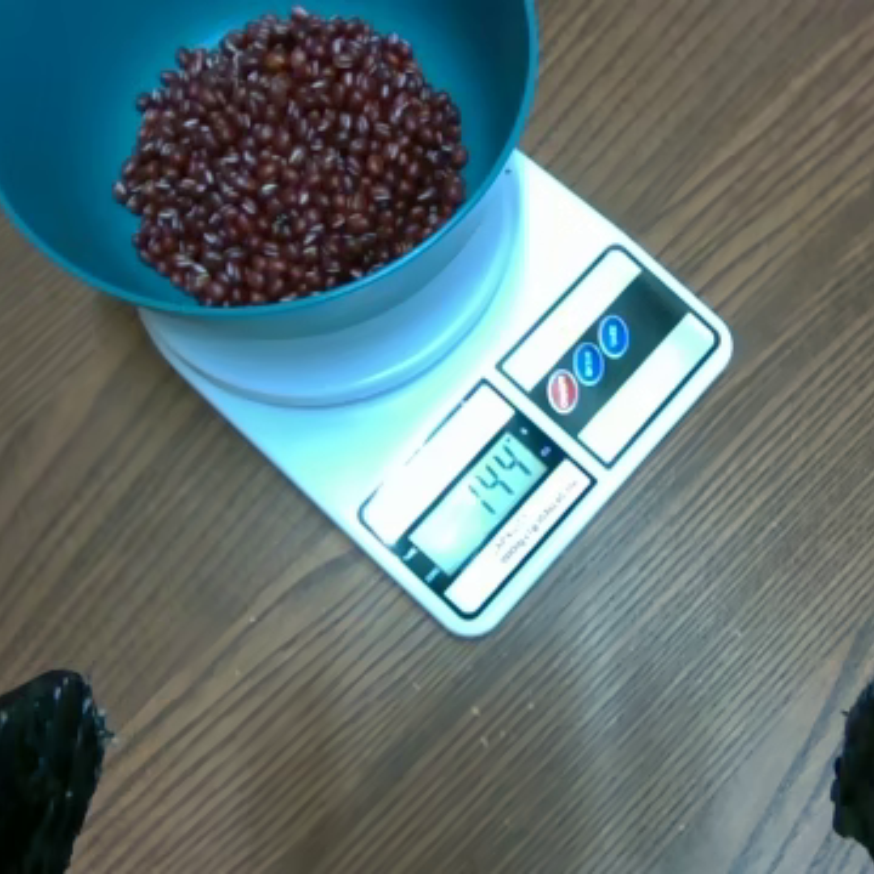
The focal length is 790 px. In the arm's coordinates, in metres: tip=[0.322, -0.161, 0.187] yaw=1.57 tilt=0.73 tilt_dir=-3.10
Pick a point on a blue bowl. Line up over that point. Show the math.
Blue bowl: at (74, 57)
Where the gripper would land: (498, 679)
Gap right in the picture ≈ -0.141 m
Gap up in the picture ≈ 0.197 m
Picture right, in the arm's axes = (cos(yaw), sin(yaw)) = (cos(1.57), sin(1.57)) = (0.001, 1.000)
Picture up, in the arm's axes = (-sin(yaw), cos(yaw)) = (-1.000, 0.001)
Move = gap right * picture right + gap up * picture up = -0.141 * (0.001, 1.000) + 0.197 * (-1.000, 0.001) = (-0.197, -0.141) m
Target = tip + move = (0.322, -0.161) + (-0.197, -0.141) = (0.125, -0.302) m
Distance to move = sqrt((-0.197)^2 + (-0.141)^2) = 0.242 m
Lined up before the move (within 0.02 m)? 0.242 >= 0.02, so no
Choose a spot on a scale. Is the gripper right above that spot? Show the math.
Scale: at (462, 421)
Where the gripper would land: (498, 679)
Gap right in the picture ≈ -0.013 m
Gap up in the picture ≈ 0.088 m
Picture right, in the arm's axes = (cos(yaw), sin(yaw)) = (cos(1.57), sin(1.57)) = (0.001, 1.000)
Picture up, in the arm's axes = (-sin(yaw), cos(yaw)) = (-1.000, 0.001)
Move = gap right * picture right + gap up * picture up = -0.013 * (0.001, 1.000) + 0.088 * (-1.000, 0.001) = (-0.088, -0.013) m
Target = tip + move = (0.322, -0.161) + (-0.088, -0.013) = (0.234, -0.174) m
Distance to move = sqrt((-0.088)^2 + (-0.013)^2) = 0.089 m
Lined up (within 0.02 m)? 0.089 >= 0.02, so no
